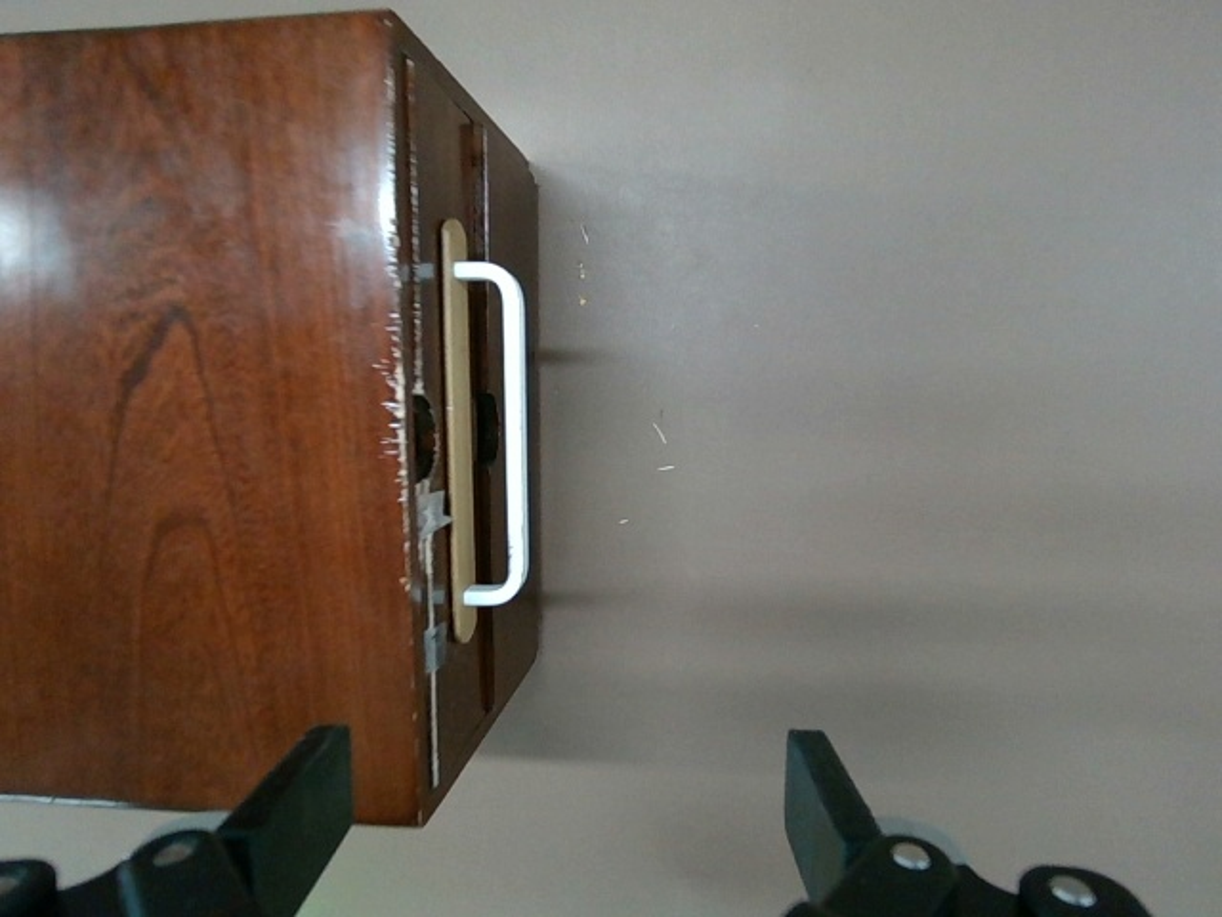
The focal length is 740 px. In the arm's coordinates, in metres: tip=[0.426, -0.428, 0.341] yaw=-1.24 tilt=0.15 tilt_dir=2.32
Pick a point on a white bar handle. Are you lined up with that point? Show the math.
White bar handle: at (482, 597)
Spot straight below the gripper: (671, 482)
Offset right in the picture ~ -0.082 m
Offset up in the picture ~ -0.029 m
Picture right, in the arm's axes = (cos(yaw), sin(yaw)) = (cos(-1.24), sin(-1.24)) = (0.325, -0.946)
Picture up, in the arm's axes = (-sin(yaw), cos(yaw)) = (0.946, 0.325)
Move = offset right * picture right + offset up * picture up = -0.082 * (0.325, -0.946) + (-0.029) * (0.946, 0.325) = (-0.054, 0.068) m
Target = tip + move = (0.426, -0.428) + (-0.054, 0.068) = (0.372, -0.360) m
Distance to move = sqrt((-0.054)**2 + 0.068**2) = 0.087 m
Lined up (within 0.02 m)? 0.087 >= 0.02, so no
